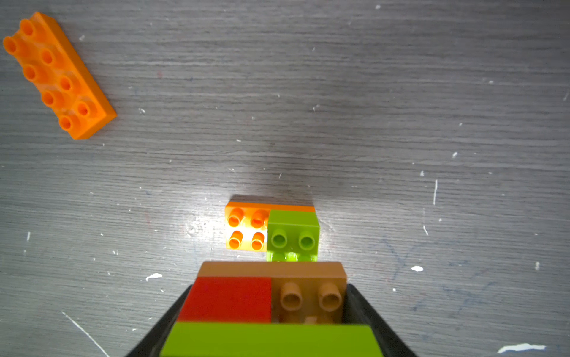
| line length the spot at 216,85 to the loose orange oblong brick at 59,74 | 98 millimeters. |
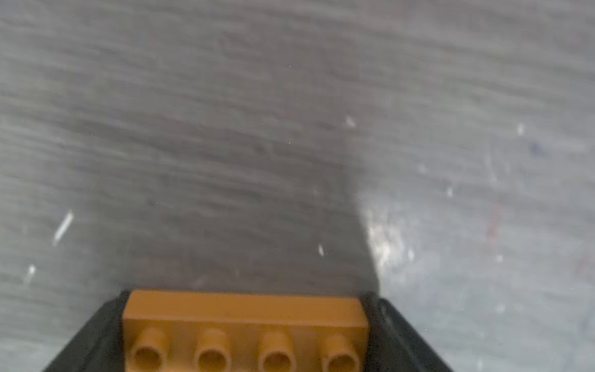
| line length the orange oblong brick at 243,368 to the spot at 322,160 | 51 millimeters. |
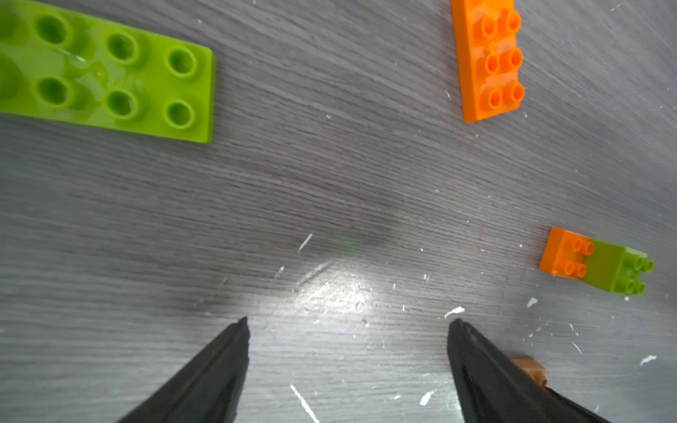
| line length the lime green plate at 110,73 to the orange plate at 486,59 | 153 millimeters. |
